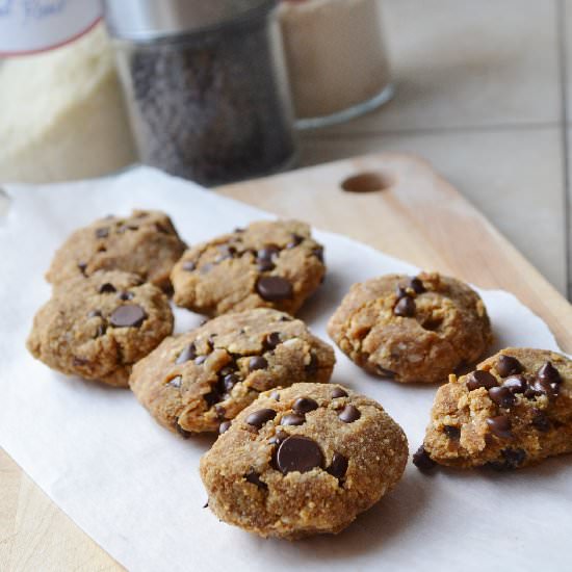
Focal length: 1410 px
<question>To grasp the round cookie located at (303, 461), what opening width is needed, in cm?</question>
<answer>Best guess: 5.6 centimetres.</answer>
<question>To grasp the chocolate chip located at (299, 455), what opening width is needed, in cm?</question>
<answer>Best guess: 1.3 centimetres.</answer>
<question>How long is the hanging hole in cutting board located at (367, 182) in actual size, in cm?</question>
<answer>Around 2.2 centimetres, longest side.</answer>
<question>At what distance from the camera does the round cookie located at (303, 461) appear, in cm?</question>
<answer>Depth: 39.0 centimetres.</answer>
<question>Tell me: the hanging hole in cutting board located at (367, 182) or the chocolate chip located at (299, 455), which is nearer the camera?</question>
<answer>Pretty sure it's the chocolate chip.</answer>
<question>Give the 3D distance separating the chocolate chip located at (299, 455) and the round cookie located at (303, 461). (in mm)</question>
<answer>About 2 millimetres.</answer>
